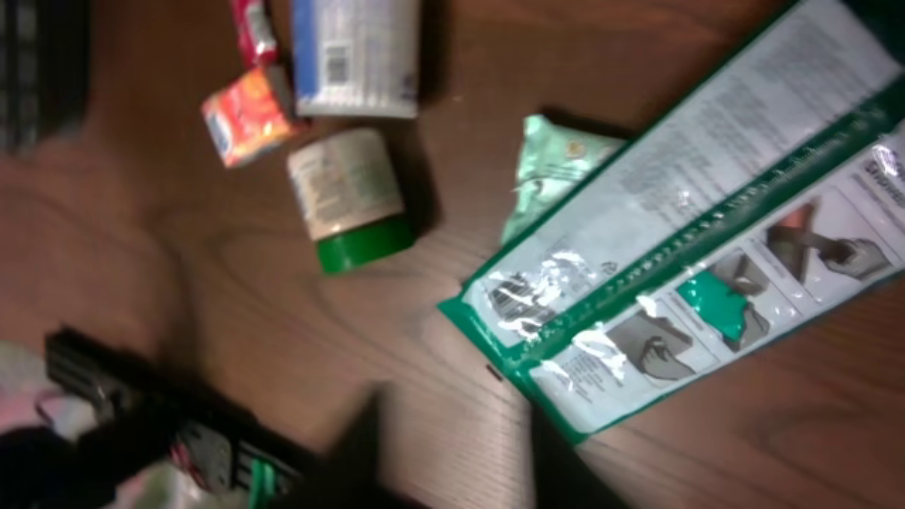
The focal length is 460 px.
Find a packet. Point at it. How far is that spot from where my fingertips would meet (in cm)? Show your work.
Where the fingertips would meet: at (447, 420), depth ≈ 9.5 cm
Packet: at (730, 228), depth ≈ 23.2 cm
Ahead = object depth - fingertip depth = 23.2 - 9.5 = 13.7 cm
Right of the fingertips ≈ 14.4 cm
Down from the fingertips ≈ -4.7 cm
Distance = sqrt(ahead^2 + right^2 + down^2) = sqrt(13.7^2 + 14.4^2 + (-4.7)^2) = 20.4 cm
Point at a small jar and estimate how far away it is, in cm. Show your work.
Location: (341, 168)
Edge pixels: (329, 137), (370, 260)
Apparent span = sqrt((370 - 329)^2 + (260 - 137)^2) = 130 px
Physical span ≈ 8.0 cm
Depth = focal length * physical span / apparent span = 460 * 8.0 / 130 = 28.3 cm
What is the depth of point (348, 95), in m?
0.260
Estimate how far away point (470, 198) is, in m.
0.319
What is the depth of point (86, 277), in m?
0.511
